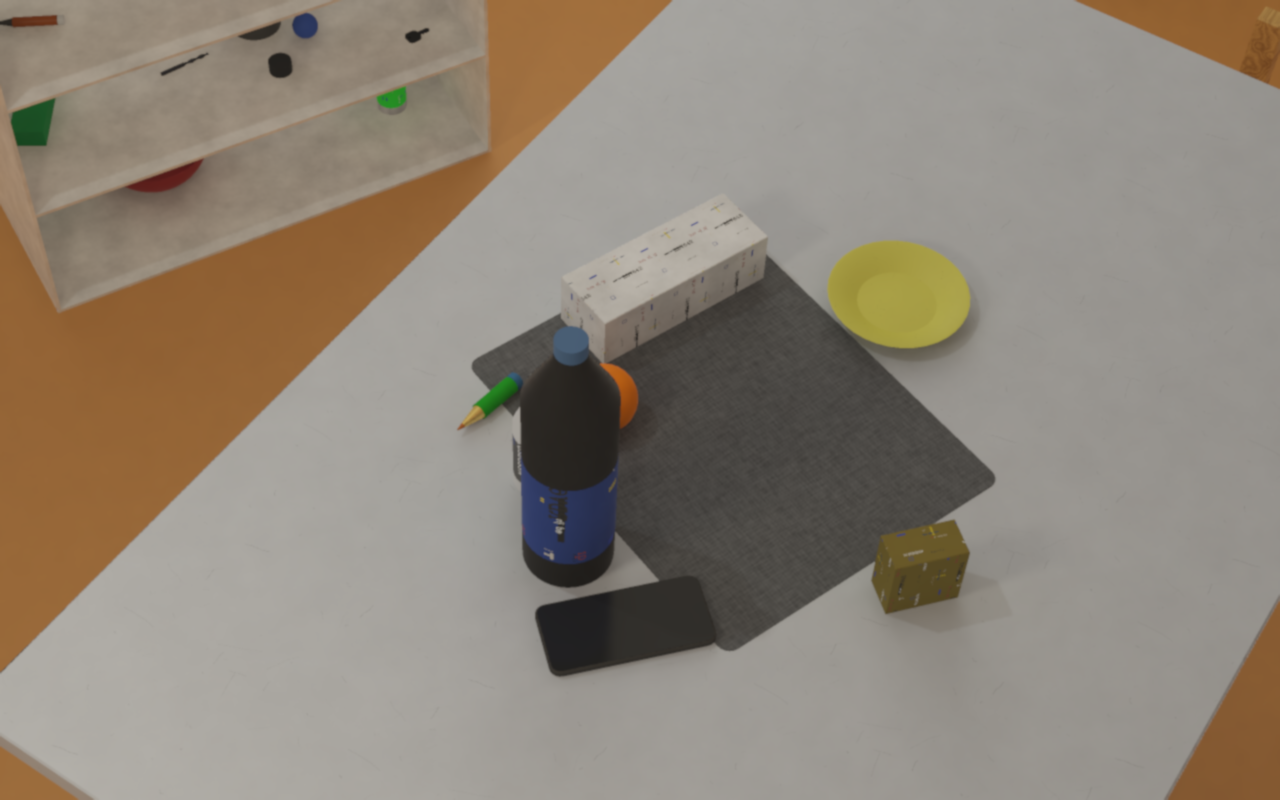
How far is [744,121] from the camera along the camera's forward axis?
2.408 metres

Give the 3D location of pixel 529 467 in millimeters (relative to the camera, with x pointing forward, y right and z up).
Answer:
(1890, -98, -60)

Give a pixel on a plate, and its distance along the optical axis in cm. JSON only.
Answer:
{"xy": [898, 294], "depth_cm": 224.7}

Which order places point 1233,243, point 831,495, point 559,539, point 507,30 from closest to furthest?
point 559,539 < point 831,495 < point 1233,243 < point 507,30

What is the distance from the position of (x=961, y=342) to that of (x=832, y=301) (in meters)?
0.140

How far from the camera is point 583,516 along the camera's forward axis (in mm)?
1922

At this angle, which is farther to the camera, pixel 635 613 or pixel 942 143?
pixel 942 143

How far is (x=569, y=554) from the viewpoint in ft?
6.448

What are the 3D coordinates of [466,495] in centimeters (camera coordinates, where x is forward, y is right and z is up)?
(207.1, -16.9, -9.3)

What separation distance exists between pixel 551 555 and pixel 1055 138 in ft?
2.720

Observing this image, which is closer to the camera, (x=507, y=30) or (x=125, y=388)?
(x=125, y=388)

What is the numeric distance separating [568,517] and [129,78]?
1608mm

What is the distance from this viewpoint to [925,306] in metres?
2.238

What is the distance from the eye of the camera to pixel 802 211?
2.324 m

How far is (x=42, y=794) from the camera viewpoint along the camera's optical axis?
2.718 m

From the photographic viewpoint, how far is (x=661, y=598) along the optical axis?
199.5cm

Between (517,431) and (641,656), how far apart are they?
0.794ft

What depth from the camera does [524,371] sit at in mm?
2170
